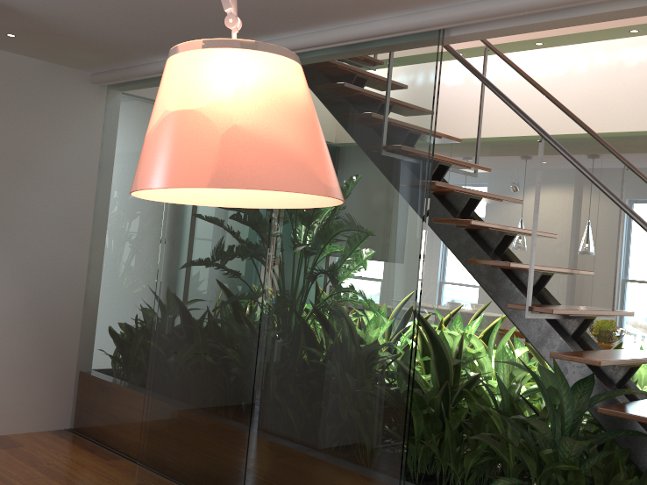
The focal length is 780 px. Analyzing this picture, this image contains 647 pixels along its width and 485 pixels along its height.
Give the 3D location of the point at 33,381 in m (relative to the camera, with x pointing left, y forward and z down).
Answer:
(1.84, 4.87, 0.88)

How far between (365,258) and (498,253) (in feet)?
2.38

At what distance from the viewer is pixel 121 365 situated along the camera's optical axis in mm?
4725

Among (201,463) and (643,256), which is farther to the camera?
(643,256)

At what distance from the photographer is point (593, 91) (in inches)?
206

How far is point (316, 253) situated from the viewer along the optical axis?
3621 mm

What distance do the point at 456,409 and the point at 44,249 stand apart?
9.03 ft

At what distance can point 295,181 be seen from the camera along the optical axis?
114cm

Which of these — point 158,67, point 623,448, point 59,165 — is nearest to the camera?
point 623,448

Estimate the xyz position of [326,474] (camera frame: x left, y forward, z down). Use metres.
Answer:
(-0.01, 3.48, 1.02)

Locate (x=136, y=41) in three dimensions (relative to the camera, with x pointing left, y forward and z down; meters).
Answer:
(1.01, 4.09, -1.08)

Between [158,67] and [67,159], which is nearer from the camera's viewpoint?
[158,67]

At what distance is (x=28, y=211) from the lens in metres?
4.77

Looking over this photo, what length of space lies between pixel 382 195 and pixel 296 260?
582 mm

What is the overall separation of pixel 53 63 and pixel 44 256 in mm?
1231

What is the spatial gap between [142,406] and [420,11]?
2.75m

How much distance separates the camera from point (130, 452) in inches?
181

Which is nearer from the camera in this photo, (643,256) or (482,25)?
(482,25)

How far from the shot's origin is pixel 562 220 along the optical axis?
215 inches

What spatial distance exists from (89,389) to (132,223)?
44.3 inches

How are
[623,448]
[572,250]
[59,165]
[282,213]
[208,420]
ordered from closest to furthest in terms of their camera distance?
[623,448] < [282,213] < [208,420] < [59,165] < [572,250]

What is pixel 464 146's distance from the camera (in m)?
6.05

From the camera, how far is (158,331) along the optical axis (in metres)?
4.43
